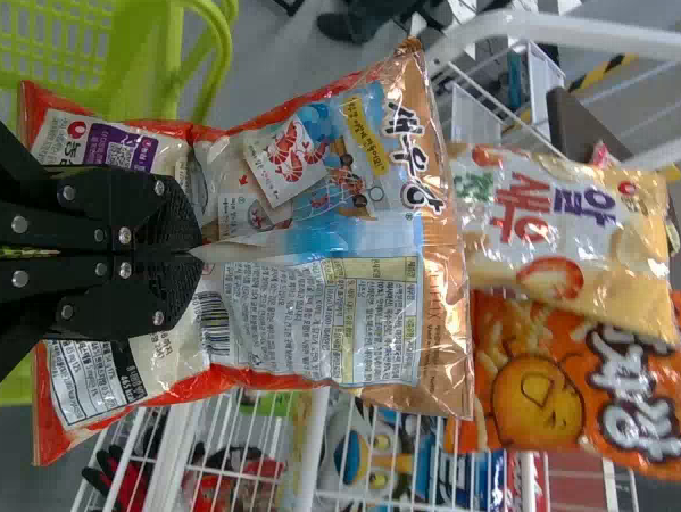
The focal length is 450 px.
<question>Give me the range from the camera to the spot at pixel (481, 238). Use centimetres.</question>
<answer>38.0 centimetres</answer>
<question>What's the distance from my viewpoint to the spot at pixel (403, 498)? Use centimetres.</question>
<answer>45.5 centimetres</answer>
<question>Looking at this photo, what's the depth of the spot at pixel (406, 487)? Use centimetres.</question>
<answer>45.9 centimetres</answer>
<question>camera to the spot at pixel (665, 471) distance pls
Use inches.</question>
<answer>12.4 inches</answer>
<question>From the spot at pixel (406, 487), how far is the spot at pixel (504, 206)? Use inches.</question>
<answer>11.8 inches</answer>
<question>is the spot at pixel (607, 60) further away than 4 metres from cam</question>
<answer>No</answer>
